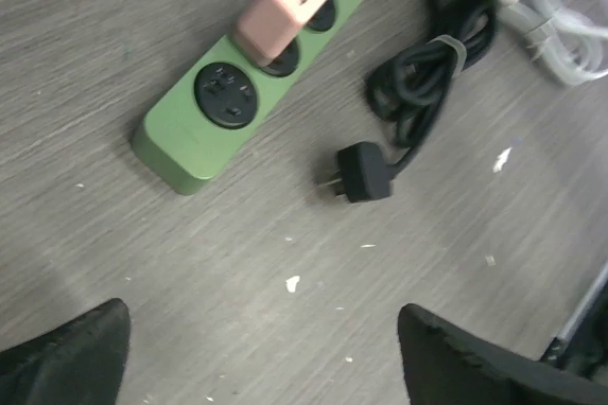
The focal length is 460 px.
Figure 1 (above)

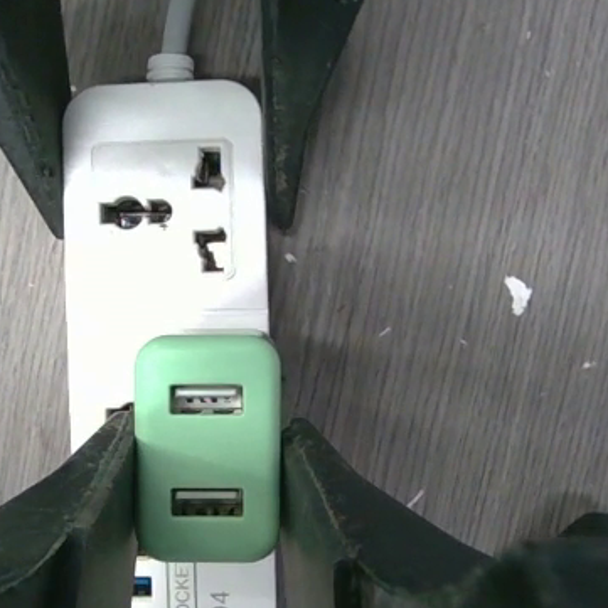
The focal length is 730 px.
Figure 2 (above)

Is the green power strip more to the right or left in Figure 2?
left
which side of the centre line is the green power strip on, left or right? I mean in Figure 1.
left
